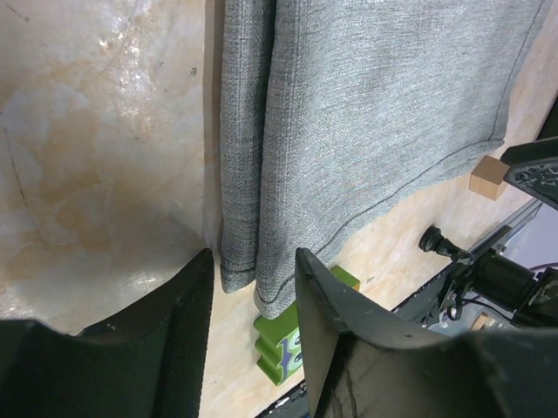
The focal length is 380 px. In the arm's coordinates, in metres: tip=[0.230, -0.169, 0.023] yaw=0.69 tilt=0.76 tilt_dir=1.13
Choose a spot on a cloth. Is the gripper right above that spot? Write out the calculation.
Cloth: pixel (366, 82)
Where the gripper would land: (249, 254)
Offset right in the image ≈ 0.068 m
Offset up in the image ≈ 0.056 m
Image right, in the arm's axes = (cos(yaw), sin(yaw)) = (cos(0.69), sin(0.69)) = (0.771, 0.637)
Image up, in the arm's axes = (-sin(yaw), cos(yaw)) = (-0.637, 0.771)
Move = offset right × image right + offset up × image up = 0.068 × (0.771, 0.637) + 0.056 × (-0.637, 0.771) = (0.017, 0.086) m
Goal = tip + move = (0.230, -0.169) + (0.017, 0.086) = (0.247, -0.083) m
Length of the move = √(0.017² + 0.086²) = 0.088 m
Lined up (within 0.02 m)? 0.088 ≥ 0.02, so no
